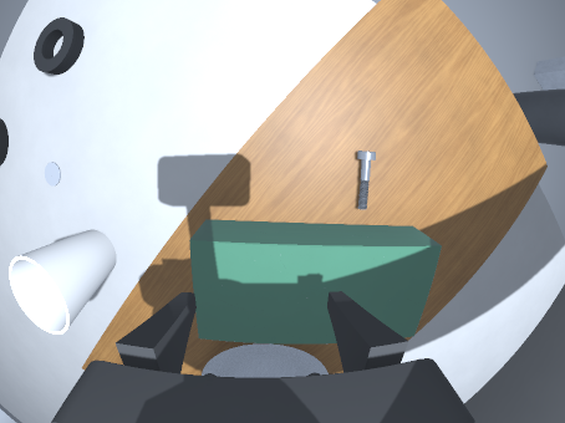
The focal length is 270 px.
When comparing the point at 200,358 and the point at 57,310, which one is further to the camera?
the point at 200,358

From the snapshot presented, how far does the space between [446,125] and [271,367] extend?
0.31m

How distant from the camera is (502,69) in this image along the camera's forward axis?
0.78m

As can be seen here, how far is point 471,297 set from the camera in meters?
0.27

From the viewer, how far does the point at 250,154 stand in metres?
0.22

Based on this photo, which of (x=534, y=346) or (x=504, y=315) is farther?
(x=534, y=346)

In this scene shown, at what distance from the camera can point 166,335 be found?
0.297 ft

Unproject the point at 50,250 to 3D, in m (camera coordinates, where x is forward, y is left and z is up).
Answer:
(0.154, 0.179, -0.031)

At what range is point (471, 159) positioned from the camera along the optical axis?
22.5cm

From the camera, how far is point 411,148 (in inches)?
8.68

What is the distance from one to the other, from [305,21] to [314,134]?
0.329ft

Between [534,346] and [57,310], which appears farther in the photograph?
[534,346]

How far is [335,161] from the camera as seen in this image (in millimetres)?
221

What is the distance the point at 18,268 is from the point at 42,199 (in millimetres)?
108

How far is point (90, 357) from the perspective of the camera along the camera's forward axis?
0.27 metres

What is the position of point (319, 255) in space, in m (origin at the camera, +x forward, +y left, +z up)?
(0.185, -0.025, -0.030)

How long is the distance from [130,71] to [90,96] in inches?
1.91
